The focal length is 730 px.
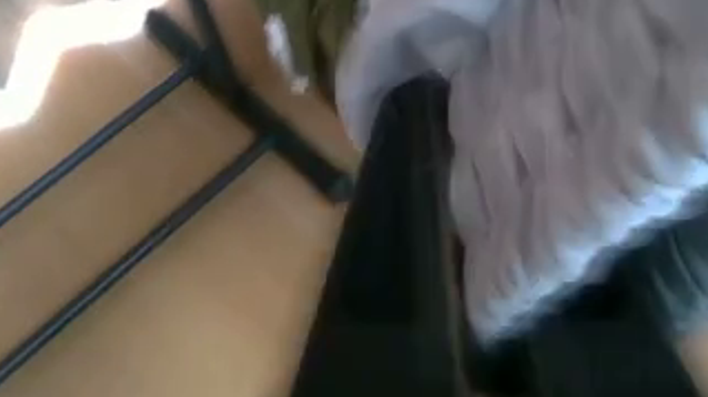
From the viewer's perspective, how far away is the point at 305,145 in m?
0.958

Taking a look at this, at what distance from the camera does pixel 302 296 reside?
2.937ft

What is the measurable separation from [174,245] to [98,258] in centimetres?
9.5

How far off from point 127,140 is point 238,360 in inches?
13.47

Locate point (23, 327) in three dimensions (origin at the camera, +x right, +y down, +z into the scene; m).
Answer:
(-0.396, 0.152, 0.910)

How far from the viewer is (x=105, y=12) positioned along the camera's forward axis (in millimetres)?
1059

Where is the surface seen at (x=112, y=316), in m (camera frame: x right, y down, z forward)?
(-0.291, 0.140, 0.909)

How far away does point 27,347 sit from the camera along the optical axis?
35.48 inches

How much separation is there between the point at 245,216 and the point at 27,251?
0.276 meters

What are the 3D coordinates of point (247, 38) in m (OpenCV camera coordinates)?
(-0.156, -0.235, 1.058)

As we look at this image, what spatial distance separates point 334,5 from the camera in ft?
1.611

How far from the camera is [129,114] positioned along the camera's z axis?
1011mm

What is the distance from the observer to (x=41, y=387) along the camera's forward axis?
0.881 m

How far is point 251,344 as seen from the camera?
2.887 feet

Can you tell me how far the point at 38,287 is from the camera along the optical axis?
930 millimetres
